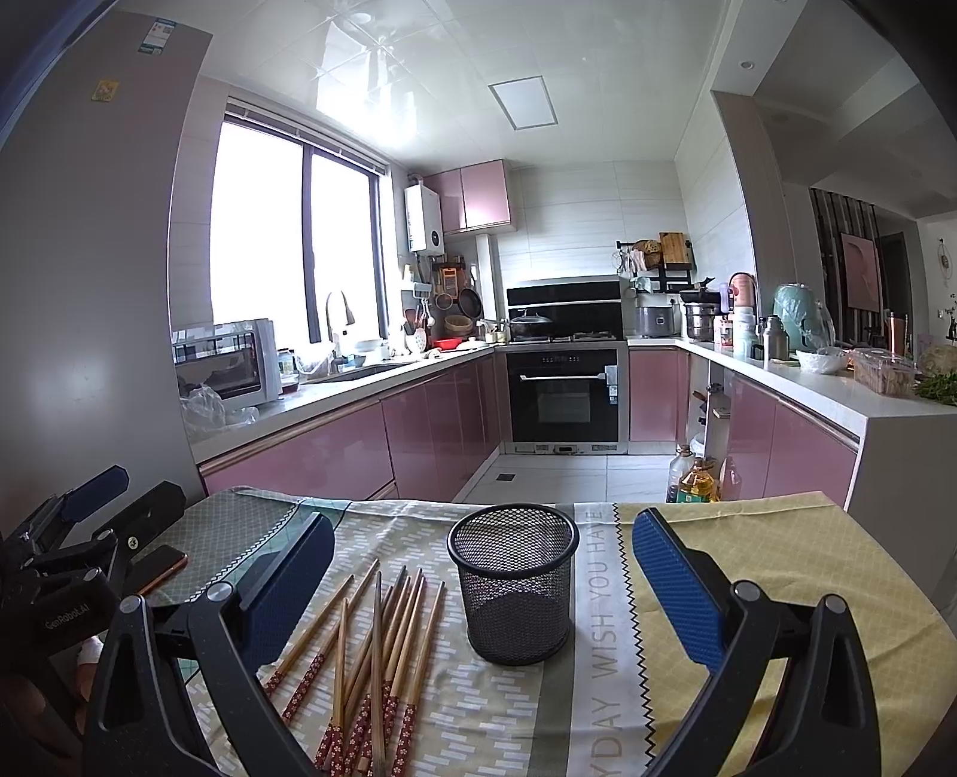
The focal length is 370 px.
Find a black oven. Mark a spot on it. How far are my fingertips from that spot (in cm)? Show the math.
Where the fingertips would meet: pixel (483, 515), depth ≈ 12.9 cm
Black oven: pixel (566, 398), depth ≈ 245.6 cm
Forward = object depth − fingertip depth = 245.6 − 12.9 = 232.7 cm
Right of the fingertips ≈ 58.0 cm
Down from the fingertips ≈ -14.2 cm
Total distance = √(forward² + right² + down²) = √(232.7² + 58.0² + (-14.2)²) = 240.2 cm
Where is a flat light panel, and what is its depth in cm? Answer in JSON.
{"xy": [524, 103], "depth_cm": 157.4}
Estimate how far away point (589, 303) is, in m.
2.616
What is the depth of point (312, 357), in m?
1.573
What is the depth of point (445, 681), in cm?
21.4
